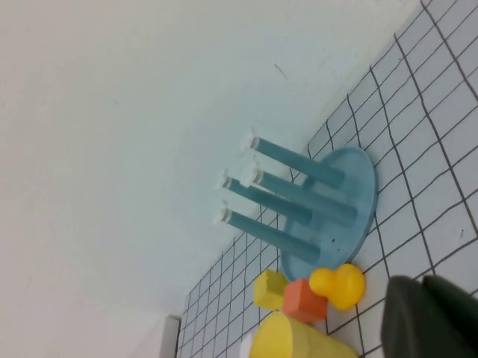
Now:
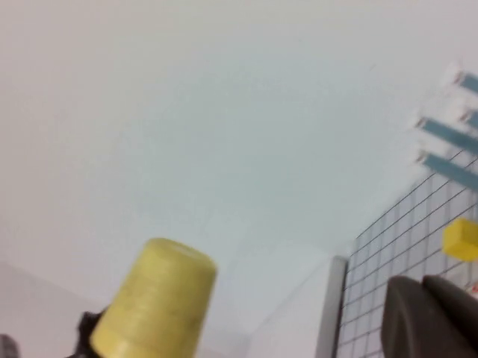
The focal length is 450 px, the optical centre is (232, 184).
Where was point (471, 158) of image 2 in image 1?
[275, 214]
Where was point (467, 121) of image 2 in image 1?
[260, 182]
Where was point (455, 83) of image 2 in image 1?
[251, 147]
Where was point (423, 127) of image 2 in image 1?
[229, 187]
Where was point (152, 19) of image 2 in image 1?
out of view
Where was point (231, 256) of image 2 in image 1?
[55, 329]
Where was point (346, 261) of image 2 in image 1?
[179, 319]
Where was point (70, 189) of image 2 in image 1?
out of view
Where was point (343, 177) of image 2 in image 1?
[169, 236]
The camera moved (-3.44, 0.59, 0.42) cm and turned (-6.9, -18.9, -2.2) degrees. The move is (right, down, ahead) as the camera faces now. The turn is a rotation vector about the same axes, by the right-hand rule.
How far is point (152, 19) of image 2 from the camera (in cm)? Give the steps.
Same point in image 1: out of view, so can't triangulate
Estimated depth ≈ 55.4 cm
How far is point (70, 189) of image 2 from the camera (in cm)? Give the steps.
Same point in image 1: out of view, so can't triangulate
Estimated depth ≈ 84.9 cm
